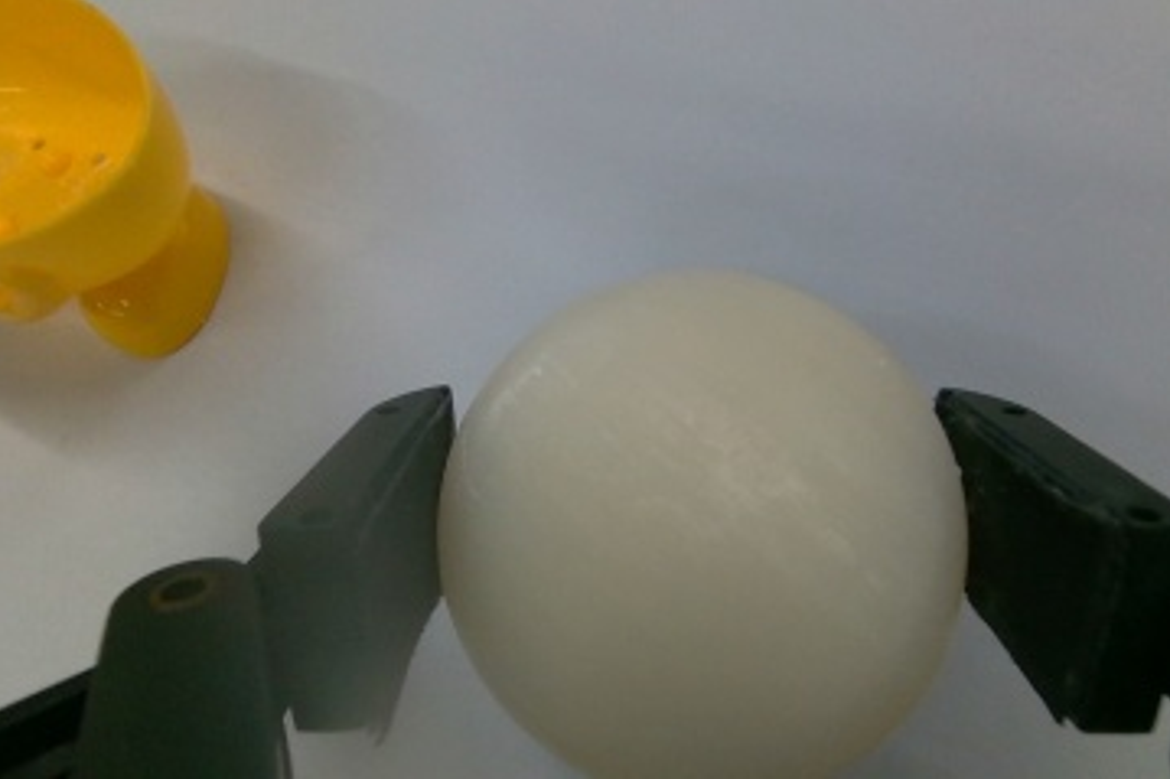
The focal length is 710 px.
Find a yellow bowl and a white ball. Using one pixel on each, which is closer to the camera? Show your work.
Yellow bowl: pixel (76, 216), depth ≈ 13.5 cm
White ball: pixel (705, 539), depth ≈ 7.4 cm
Compare the depths: 7.4 < 13.5
Closer: white ball
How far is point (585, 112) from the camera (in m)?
0.198
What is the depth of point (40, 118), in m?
0.189
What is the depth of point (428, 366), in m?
0.173
